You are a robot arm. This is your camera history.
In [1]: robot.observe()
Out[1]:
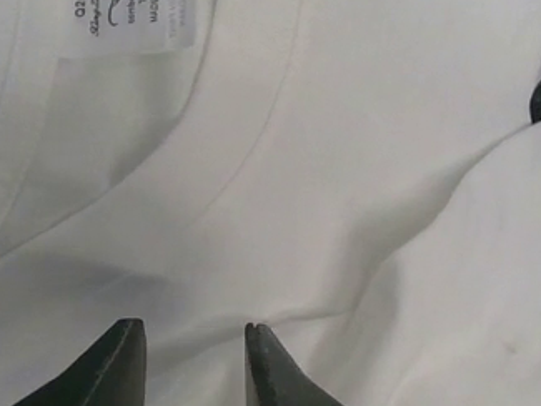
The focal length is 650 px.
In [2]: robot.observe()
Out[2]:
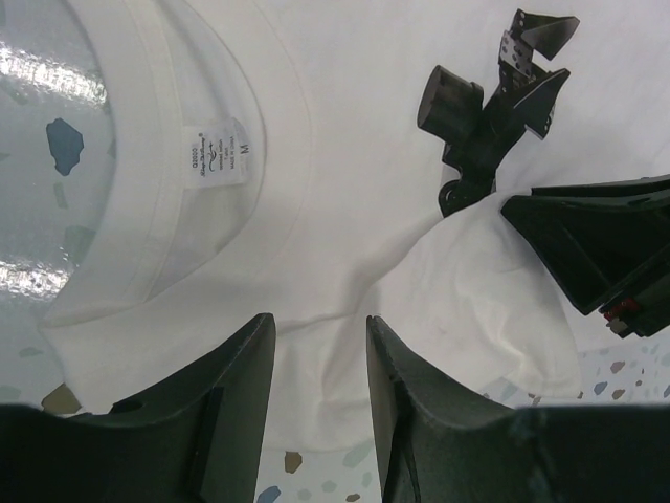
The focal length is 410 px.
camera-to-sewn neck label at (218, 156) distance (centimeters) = 18.7
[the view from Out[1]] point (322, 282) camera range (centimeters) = 19.6
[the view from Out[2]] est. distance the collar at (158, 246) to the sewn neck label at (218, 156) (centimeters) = 5.0
